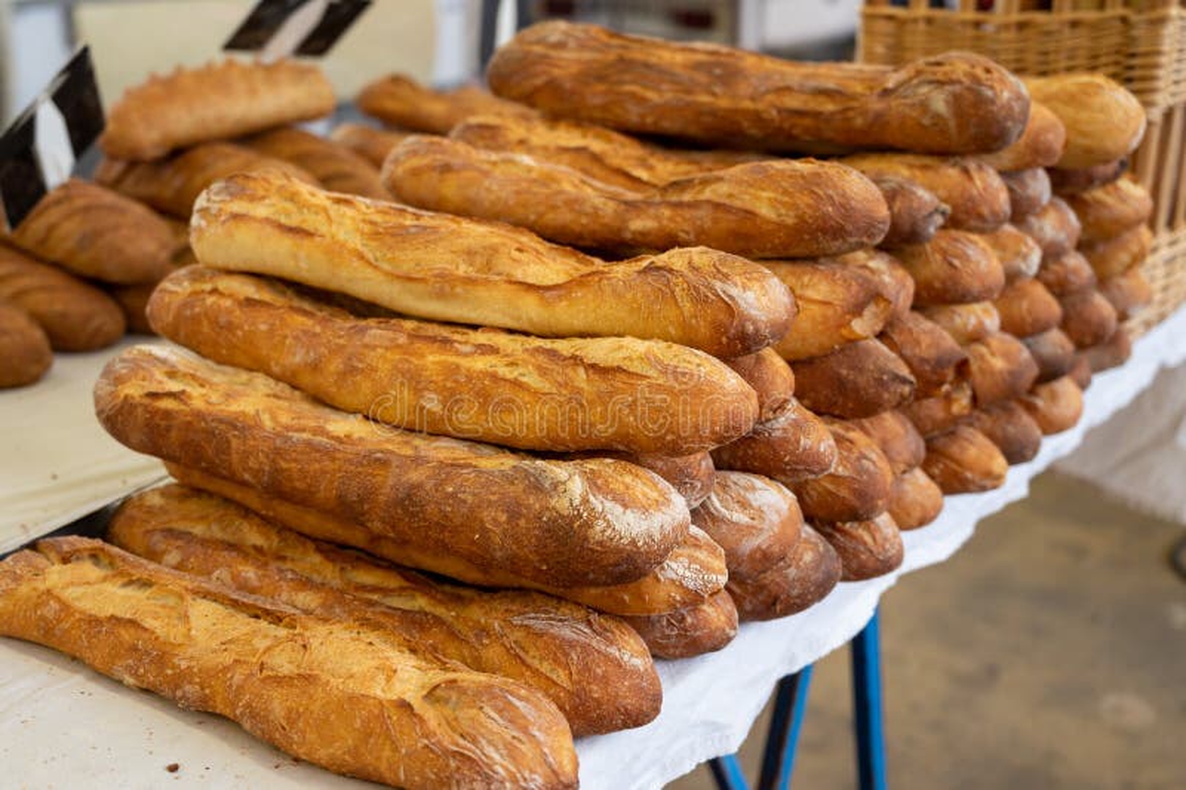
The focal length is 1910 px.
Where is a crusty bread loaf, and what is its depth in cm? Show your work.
Location: (451, 356)
Opposite edges: (148, 311), (749, 423)
Size in pixels = √((749 − 148)² + (423 − 311)²) = 611 px
Physical size ≈ 42.1 cm
Depth = focal length × physical size ÷ size in pixels = 1910 × 42.1 ÷ 611 = 131.6 cm
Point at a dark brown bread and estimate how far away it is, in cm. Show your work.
Location: (758, 94)
Opposite edges: (491, 71), (1025, 116)
Size in pixels = √((1025 − 491)² + (116 − 71)²) = 536 px
Physical size ≈ 46.0 cm
Depth = focal length × physical size ÷ size in pixels = 1910 × 46.0 ÷ 536 = 163.9 cm
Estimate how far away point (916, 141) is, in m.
1.595
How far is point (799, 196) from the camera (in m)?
1.434
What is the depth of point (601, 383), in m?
1.278
